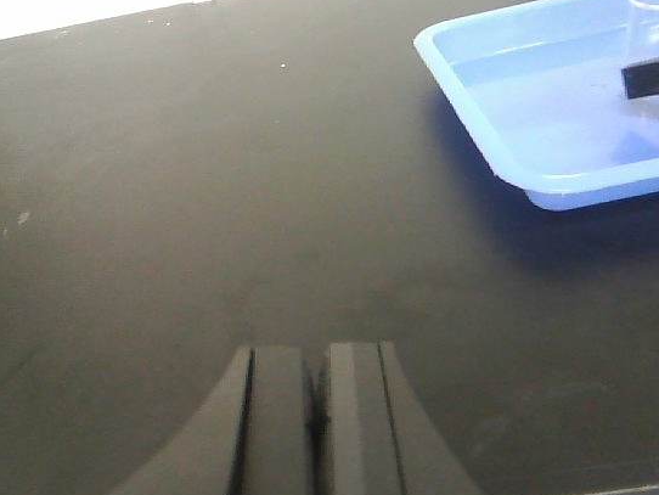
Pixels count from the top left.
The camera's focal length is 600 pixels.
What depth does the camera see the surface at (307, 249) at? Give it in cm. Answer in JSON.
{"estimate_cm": 34.1}
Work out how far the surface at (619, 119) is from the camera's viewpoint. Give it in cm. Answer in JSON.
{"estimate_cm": 38.7}
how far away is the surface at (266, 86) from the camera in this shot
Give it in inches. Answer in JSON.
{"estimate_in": 20.9}
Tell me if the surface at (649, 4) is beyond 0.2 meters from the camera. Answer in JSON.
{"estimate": true}
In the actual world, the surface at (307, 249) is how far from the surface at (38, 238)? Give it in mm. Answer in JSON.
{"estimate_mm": 193}
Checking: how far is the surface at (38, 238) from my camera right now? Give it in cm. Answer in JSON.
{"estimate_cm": 40.2}
